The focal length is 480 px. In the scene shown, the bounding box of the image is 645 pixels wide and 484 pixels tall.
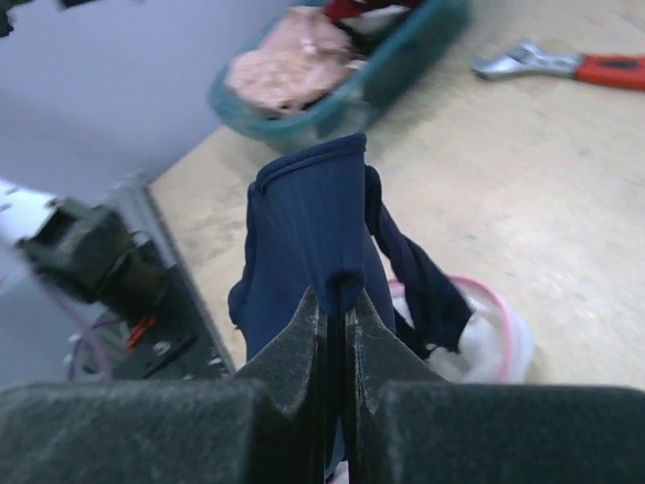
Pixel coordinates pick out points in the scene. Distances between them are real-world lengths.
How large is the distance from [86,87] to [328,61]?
36.0 cm

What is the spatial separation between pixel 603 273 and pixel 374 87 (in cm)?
31.7

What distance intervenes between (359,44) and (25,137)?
1.570 feet

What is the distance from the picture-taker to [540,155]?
43.6 centimetres

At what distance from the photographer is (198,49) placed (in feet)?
2.376

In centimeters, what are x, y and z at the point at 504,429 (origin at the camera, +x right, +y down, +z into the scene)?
(1.2, 1.3, 3.1)

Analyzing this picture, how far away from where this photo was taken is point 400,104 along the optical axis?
0.578 m

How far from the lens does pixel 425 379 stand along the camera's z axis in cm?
7.9

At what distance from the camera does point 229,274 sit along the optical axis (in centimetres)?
53.9

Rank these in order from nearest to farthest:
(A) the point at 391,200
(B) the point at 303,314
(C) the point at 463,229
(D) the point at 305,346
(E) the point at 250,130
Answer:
1. (D) the point at 305,346
2. (B) the point at 303,314
3. (C) the point at 463,229
4. (A) the point at 391,200
5. (E) the point at 250,130

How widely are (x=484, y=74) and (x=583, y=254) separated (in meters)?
0.257

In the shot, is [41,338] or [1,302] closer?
[41,338]

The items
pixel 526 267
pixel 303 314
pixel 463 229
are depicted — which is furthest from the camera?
pixel 463 229

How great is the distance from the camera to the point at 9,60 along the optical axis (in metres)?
0.624

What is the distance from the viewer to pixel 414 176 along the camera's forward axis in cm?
49.6

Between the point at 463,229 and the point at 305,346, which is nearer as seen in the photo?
the point at 305,346

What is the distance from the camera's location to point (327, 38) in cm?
58.0

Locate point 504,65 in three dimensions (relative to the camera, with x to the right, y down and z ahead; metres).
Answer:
(0.198, -0.192, 0.513)

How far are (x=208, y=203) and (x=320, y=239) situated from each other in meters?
0.546

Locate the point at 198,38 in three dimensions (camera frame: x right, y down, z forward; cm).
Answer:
(-18.3, -30.1, 71.6)

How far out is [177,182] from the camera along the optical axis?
71.4 centimetres

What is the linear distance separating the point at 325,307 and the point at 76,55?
2.248ft

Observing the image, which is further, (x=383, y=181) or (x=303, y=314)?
(x=383, y=181)
